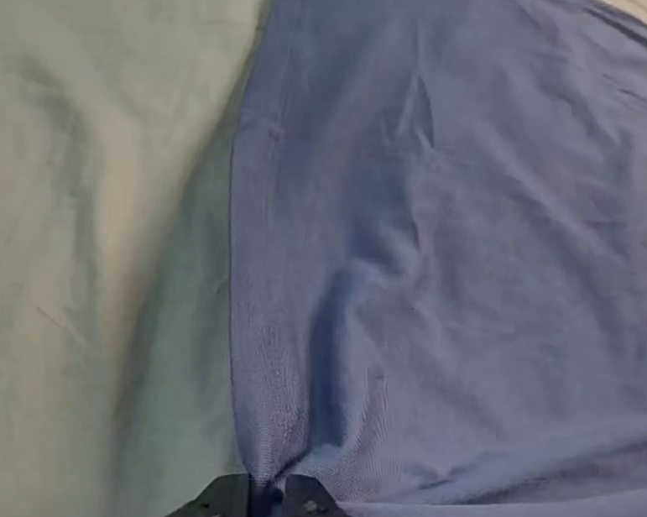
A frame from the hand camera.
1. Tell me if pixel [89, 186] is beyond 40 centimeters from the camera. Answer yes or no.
no
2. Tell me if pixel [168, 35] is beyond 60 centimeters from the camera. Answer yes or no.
no
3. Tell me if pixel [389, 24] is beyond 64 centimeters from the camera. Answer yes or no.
no
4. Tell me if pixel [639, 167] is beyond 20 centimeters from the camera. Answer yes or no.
yes
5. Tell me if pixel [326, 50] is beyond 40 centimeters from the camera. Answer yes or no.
no
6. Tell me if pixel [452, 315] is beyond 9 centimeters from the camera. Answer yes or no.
yes
